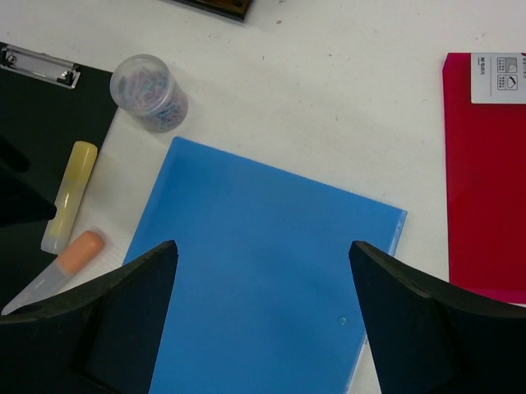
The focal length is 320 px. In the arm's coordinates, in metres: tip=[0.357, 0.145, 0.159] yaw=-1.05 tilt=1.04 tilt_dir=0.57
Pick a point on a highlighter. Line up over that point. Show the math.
Highlighter: pixel (85, 248)
Going straight down, the gripper lands at: (277, 257)
Error right in the image ≈ -0.190 m
Error up in the image ≈ 0.011 m
Image right, in the arm's axes = (cos(yaw), sin(yaw)) = (cos(-1.05), sin(-1.05)) = (0.498, -0.867)
Image up, in the arm's axes = (-sin(yaw), cos(yaw)) = (0.867, 0.498)
Move = error right × image right + error up × image up = -0.190 × (0.498, -0.867) + 0.011 × (0.867, 0.498) = (-0.085, 0.170) m
New position = tip + move = (0.357, 0.145) + (-0.085, 0.170) = (0.272, 0.315) m
Length of the move = √((-0.085)² + 0.170²) = 0.190 m
Lined up before the move (within 0.02 m)? 0.190 ≥ 0.02, so no
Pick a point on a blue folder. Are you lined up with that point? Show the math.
Blue folder: pixel (264, 318)
Going straight down, the gripper lands at: (277, 257)
Error right in the image ≈ -0.013 m
Error up in the image ≈ -0.055 m
Image right, in the arm's axes = (cos(yaw), sin(yaw)) = (cos(-1.05), sin(-1.05)) = (0.498, -0.867)
Image up, in the arm's axes = (-sin(yaw), cos(yaw)) = (0.867, 0.498)
Move = error right × image right + error up × image up = -0.013 × (0.498, -0.867) + (-0.055) × (0.867, 0.498) = (-0.054, -0.016) m
New position = tip + move = (0.357, 0.145) + (-0.054, -0.016) = (0.303, 0.129) m
Length of the move = √((-0.054)² + (-0.016)²) = 0.056 m
Lined up (within 0.02 m)? 0.056 ≥ 0.02, so no
